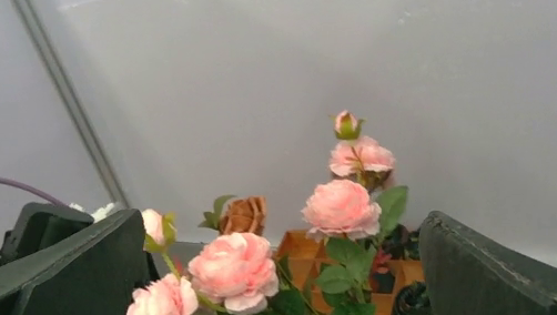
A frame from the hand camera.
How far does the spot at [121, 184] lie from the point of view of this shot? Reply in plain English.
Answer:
Estimated at 46.9 inches.
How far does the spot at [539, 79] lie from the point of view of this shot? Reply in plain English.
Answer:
Estimated at 27.6 inches.
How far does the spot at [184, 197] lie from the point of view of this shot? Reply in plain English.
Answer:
Estimated at 44.3 inches.
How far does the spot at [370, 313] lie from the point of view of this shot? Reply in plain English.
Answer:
Estimated at 19.5 inches.
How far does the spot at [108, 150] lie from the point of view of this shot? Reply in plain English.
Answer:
Estimated at 45.2 inches.
